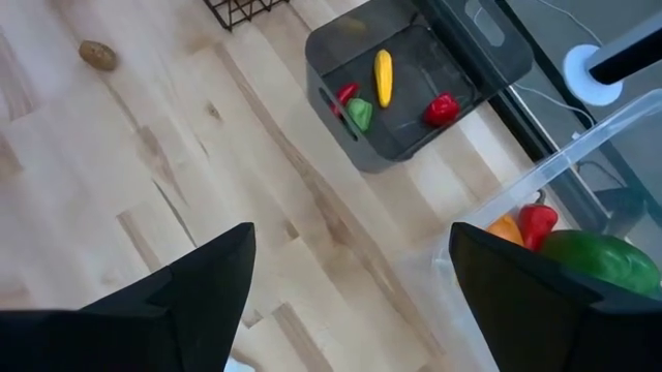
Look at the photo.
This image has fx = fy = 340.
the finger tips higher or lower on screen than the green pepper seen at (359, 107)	lower
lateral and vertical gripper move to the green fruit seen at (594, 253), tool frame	203 millimeters right and 92 millimeters down
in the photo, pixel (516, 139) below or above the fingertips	above
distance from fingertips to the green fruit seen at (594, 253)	262 millimeters
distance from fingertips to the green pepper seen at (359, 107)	246 millimeters
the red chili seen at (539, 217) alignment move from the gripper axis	201 millimeters right and 95 millimeters down
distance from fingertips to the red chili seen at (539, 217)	306 millimeters
